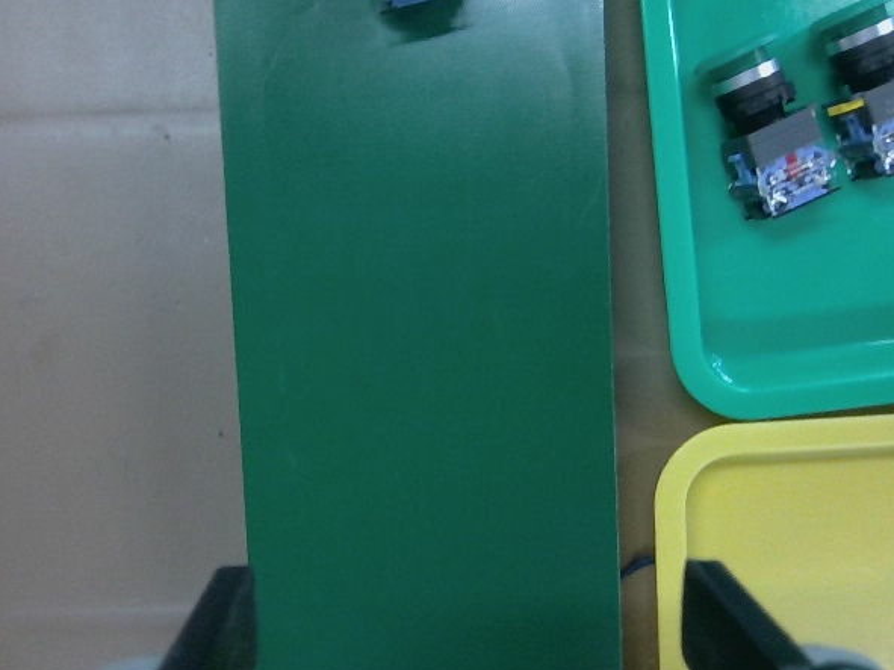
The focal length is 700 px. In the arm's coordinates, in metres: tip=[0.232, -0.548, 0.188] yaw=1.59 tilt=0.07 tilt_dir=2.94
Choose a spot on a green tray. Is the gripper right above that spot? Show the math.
Green tray: at (781, 304)
Going straight down, the gripper lands at: (440, 466)
Error right in the picture ≈ 0.172 m
Error up in the picture ≈ 0.063 m
Picture right, in the arm's axes = (cos(yaw), sin(yaw)) = (cos(1.59), sin(1.59)) = (-0.019, 1.000)
Picture up, in the arm's axes = (-sin(yaw), cos(yaw)) = (-1.000, -0.019)
Move = error right × picture right + error up × picture up = 0.172 × (-0.019, 1.000) + 0.063 × (-1.000, -0.019) = (-0.066, 0.171) m
New position = tip + move = (0.232, -0.548) + (-0.066, 0.171) = (0.166, -0.377) m
Length of the move = √((-0.066)² + 0.171²) = 0.183 m
Lined up (within 0.02 m)? 0.183 ≥ 0.02, so no
